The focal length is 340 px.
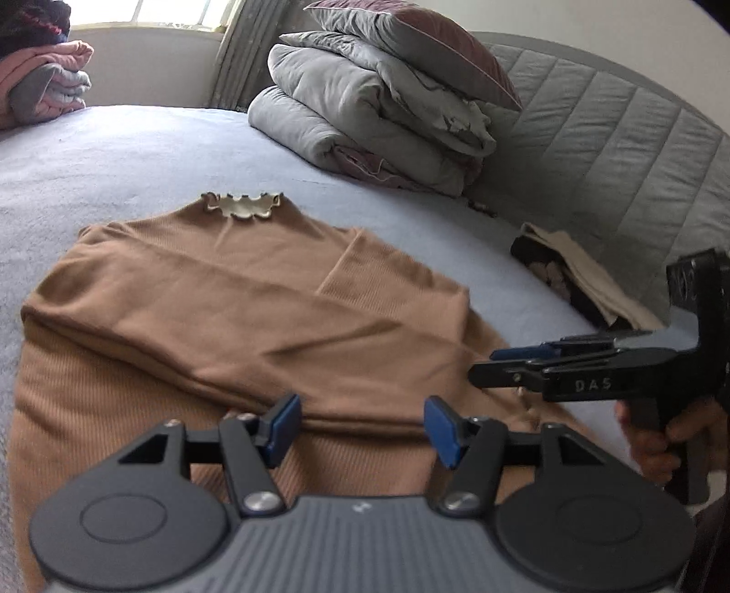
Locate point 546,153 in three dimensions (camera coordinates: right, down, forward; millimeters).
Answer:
(500, -451, 746)

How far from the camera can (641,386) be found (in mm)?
130

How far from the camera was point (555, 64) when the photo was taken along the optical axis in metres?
0.696

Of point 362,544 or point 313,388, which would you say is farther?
point 313,388

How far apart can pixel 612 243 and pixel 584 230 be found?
0.081 meters

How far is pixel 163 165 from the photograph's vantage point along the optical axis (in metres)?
0.413

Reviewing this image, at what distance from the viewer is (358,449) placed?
15.5 centimetres

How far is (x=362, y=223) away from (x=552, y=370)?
1.091 ft

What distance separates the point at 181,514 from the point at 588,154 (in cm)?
98.4

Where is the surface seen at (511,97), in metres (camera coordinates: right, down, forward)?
(0.344, -0.514, 0.609)

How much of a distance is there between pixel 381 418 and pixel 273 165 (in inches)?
21.43

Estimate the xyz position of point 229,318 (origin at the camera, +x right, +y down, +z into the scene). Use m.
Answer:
(-0.080, -0.001, 0.195)

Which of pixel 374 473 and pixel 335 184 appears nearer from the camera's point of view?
pixel 374 473

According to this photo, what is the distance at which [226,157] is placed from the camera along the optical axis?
53.2cm

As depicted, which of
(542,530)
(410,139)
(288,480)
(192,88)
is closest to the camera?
(542,530)

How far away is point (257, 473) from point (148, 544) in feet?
0.105

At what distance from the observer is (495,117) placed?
0.854m

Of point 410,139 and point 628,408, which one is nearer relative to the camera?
point 628,408

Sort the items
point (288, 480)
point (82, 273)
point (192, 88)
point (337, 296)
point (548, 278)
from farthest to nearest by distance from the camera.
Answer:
point (192, 88) → point (548, 278) → point (337, 296) → point (82, 273) → point (288, 480)

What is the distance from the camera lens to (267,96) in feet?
2.658

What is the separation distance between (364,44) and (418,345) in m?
0.731

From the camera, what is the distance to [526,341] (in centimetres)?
32.8

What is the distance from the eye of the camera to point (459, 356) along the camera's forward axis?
0.775 ft
